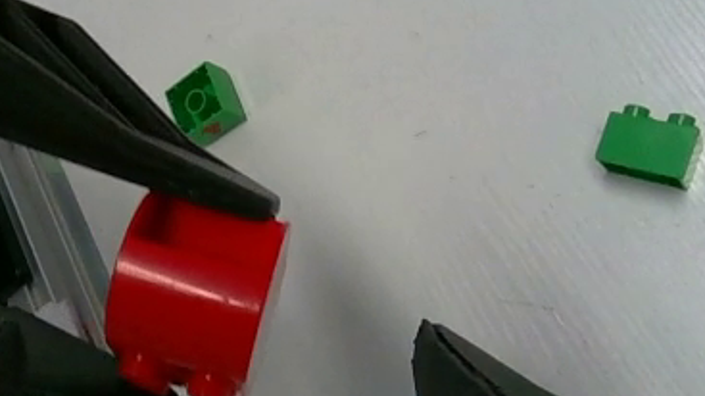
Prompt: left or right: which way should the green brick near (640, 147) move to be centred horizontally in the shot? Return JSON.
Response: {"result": "left"}

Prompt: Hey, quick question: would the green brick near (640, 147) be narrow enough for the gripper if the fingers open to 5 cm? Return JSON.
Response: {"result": true}

